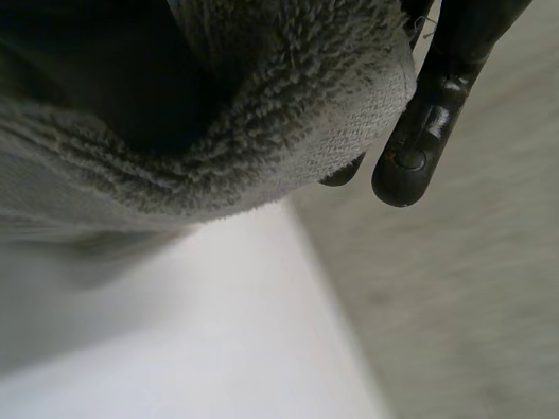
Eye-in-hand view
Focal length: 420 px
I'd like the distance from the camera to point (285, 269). 562 millimeters.
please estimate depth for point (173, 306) 331 millimeters.
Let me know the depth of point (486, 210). 613 millimeters.
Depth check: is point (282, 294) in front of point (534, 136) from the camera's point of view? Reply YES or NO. YES.
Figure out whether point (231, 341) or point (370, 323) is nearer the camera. Point (231, 341).
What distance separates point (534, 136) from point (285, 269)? 400 millimeters.
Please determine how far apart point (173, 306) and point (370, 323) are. 424 millimeters.
